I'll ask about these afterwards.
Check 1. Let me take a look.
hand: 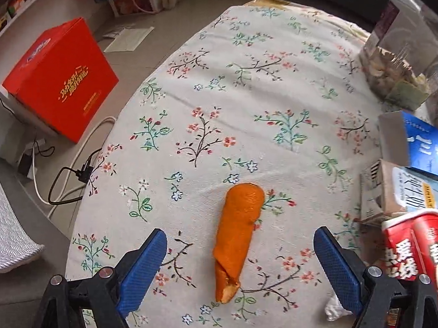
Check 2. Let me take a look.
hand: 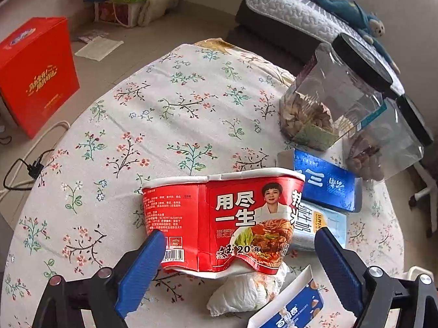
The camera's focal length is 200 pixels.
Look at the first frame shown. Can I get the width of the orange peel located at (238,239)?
1.0 inches
